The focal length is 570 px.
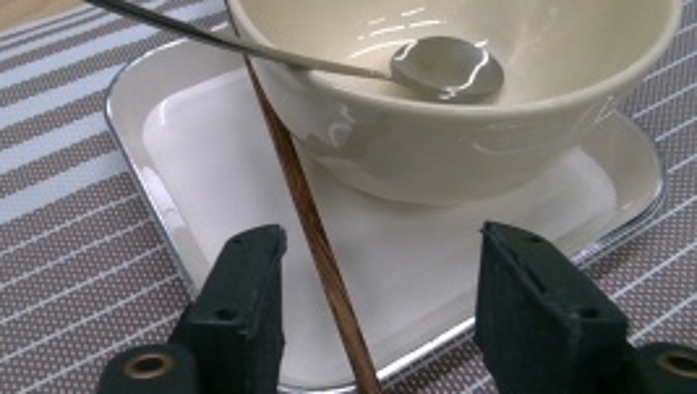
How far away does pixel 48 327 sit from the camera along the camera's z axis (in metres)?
0.165

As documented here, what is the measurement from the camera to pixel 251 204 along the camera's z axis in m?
0.190

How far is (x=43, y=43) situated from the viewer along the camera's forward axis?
25.2 centimetres

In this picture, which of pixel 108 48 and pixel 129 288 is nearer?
pixel 129 288

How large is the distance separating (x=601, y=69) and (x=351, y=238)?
0.091 meters

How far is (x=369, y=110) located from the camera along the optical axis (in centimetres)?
12.9

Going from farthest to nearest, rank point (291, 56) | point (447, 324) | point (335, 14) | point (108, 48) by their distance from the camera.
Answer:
1. point (108, 48)
2. point (335, 14)
3. point (447, 324)
4. point (291, 56)

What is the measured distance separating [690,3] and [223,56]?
0.208 meters

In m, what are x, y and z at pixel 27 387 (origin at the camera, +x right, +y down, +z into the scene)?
(-0.091, 0.054, 0.153)

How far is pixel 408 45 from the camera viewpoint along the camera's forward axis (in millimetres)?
213

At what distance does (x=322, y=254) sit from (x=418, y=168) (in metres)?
0.035

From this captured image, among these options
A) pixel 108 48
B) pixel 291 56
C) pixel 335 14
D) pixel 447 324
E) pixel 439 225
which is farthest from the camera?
pixel 108 48

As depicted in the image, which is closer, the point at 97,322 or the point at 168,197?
the point at 97,322

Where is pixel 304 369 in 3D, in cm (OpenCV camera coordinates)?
(-1.3, 4.8, 15.5)

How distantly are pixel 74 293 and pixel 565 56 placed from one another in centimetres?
17.7

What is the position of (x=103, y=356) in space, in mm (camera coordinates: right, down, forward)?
(-71, 46, 159)

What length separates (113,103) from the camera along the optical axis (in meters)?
0.199

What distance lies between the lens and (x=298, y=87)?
0.449 ft

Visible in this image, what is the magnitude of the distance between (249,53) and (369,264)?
74 millimetres

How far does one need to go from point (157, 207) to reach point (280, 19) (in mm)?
71

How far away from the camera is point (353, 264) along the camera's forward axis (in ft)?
0.578

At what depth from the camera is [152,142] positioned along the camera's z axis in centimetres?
20.8

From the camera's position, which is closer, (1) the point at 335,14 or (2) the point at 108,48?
(1) the point at 335,14
